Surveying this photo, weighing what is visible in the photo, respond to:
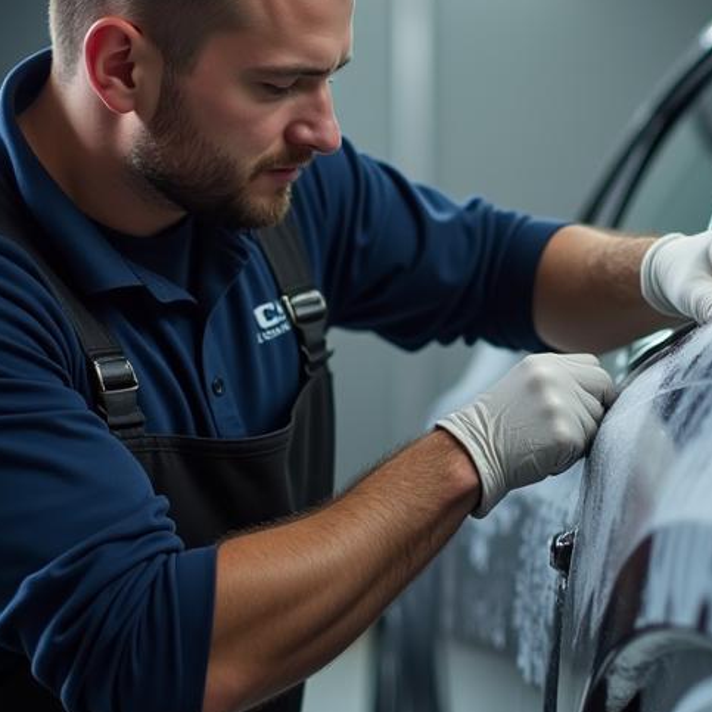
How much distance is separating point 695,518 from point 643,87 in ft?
28.4

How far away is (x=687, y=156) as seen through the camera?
1915 millimetres

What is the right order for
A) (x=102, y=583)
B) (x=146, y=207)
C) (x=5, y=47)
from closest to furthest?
(x=102, y=583)
(x=146, y=207)
(x=5, y=47)

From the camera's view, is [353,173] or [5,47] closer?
[353,173]

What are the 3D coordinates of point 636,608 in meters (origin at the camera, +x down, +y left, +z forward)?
(0.15, -0.17, 1.05)

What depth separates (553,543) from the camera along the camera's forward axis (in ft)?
4.51

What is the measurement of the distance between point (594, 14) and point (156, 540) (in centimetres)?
837

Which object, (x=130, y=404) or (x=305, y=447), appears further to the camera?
(x=305, y=447)

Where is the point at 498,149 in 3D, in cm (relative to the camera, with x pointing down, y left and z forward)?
(-112, -78, 937)

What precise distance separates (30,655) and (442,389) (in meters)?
7.76

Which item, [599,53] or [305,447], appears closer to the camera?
[305,447]

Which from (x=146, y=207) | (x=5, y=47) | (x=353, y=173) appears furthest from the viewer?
(x=5, y=47)

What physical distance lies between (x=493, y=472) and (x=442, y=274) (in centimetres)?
64

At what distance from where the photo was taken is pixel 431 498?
1.49 meters

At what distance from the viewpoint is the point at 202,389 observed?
1.72 metres

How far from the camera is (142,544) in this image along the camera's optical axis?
4.68ft

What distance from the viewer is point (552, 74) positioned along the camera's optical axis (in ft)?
30.8

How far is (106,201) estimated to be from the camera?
1.75m

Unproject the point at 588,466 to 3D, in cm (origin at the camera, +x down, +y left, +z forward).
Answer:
(9, -18, 136)

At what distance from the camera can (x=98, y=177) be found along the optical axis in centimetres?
175

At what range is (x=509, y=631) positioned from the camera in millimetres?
1629

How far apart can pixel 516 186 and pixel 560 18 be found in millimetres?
976

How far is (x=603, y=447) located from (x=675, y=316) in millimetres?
390
